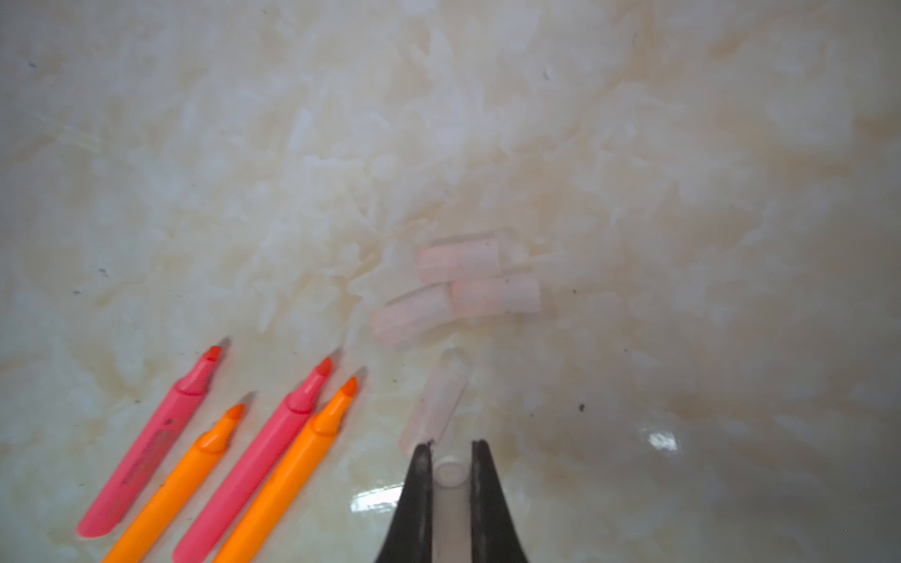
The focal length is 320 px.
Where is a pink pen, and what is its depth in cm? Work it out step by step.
Position in the image: (139, 464)
Endpoints: (89, 537), (219, 346)
Size in the image = sqrt((219 - 89)^2 + (537 - 346)^2) = 231 px
Actual size: about 12.0 cm
Depth = focal length * actual size / size in the image = 320 * 12.0 / 231 = 16.6 cm
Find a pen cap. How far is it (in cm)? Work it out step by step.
Position in the image: (446, 384)
Endpoints: (420, 396), (452, 411)
Size in the image = sqrt((452 - 420)^2 + (411 - 396)^2) = 35 px
Actual size: about 1.6 cm
Depth = focal length * actual size / size in the image = 320 * 1.6 / 35 = 14.6 cm
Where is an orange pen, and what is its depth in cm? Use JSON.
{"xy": [195, 466], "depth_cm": 15.6}
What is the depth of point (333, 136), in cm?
16.8
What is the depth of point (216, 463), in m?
0.16
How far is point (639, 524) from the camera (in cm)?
12.0
